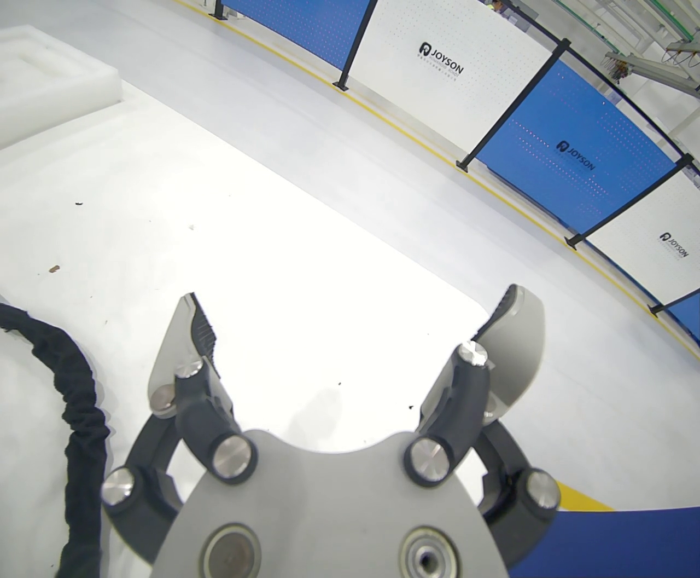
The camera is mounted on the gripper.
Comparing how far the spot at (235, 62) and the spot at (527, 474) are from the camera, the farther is the spot at (235, 62).
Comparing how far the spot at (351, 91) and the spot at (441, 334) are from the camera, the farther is the spot at (351, 91).
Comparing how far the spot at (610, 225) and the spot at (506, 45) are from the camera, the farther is the spot at (610, 225).
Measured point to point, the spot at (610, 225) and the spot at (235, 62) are 12.0 ft apart.
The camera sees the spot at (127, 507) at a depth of 0.2 ft.
